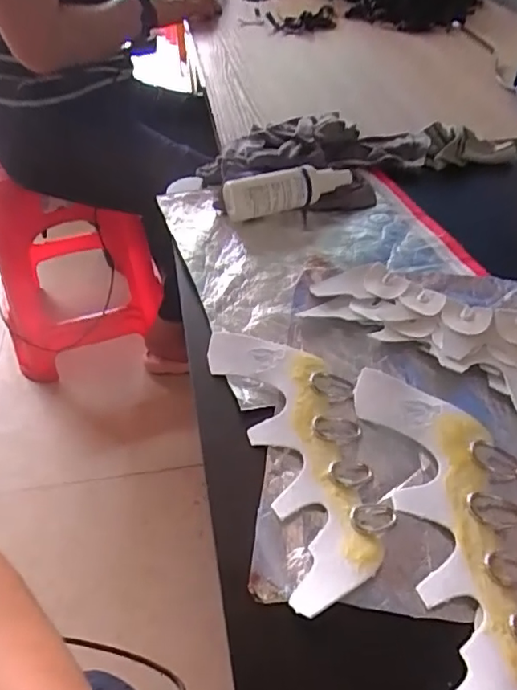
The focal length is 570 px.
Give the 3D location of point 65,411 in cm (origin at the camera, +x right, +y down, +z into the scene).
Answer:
(-45.8, 15.8, 132.5)

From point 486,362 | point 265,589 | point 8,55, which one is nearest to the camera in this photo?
point 265,589

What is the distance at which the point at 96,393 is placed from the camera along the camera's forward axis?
1.391 metres

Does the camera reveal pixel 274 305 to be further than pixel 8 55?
No

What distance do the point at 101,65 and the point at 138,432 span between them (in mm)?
758

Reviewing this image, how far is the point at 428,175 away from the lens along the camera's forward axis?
641 millimetres

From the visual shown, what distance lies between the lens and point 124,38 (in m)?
1.025

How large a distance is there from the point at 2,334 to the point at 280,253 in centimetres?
114.3

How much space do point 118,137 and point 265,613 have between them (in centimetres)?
104.1

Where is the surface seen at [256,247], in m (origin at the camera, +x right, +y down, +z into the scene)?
(-0.002, -0.094, 0.545)

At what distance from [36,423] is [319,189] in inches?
37.57

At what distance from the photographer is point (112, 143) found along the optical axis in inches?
43.69

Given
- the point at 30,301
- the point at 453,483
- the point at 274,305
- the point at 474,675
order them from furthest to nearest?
the point at 30,301
the point at 274,305
the point at 453,483
the point at 474,675

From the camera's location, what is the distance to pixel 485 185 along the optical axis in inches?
26.38

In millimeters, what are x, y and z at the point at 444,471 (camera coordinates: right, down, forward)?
(113, 77, 346)

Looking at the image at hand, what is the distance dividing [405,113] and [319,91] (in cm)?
20.1

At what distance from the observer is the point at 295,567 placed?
308 millimetres

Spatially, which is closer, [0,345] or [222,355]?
[222,355]

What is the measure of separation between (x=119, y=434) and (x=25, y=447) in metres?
0.205

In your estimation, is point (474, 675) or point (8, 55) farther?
point (8, 55)

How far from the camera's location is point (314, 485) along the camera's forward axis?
1.120ft

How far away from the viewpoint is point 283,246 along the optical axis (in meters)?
0.541

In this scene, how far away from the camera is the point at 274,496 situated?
1.121 ft
